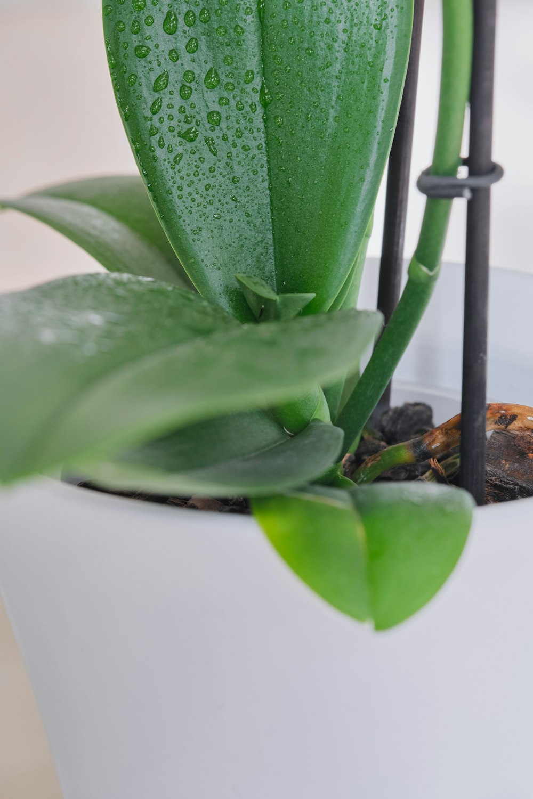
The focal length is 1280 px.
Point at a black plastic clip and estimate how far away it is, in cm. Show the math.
Pixel: (456, 183)
Endpoints: (418, 188), (502, 176)
Apparent span = √((502 − 418)² + (188 − 176)²) = 85 px
Physical span ≈ 2.1 cm
Distance = focal length × physical span / apparent span = 1280 × 2.1 / 85 = 31.6 cm
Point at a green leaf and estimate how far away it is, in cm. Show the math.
Pixel: (225, 459)
Endpoints: (73, 464), (339, 447)
Apparent span = √((339 − 73)² + (464 − 447)²) = 267 px
Physical span ≈ 5.9 cm
Distance = focal length × physical span / apparent span = 1280 × 5.9 / 267 = 28.3 cm
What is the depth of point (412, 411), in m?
0.466
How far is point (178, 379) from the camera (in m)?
0.247
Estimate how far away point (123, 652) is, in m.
0.320
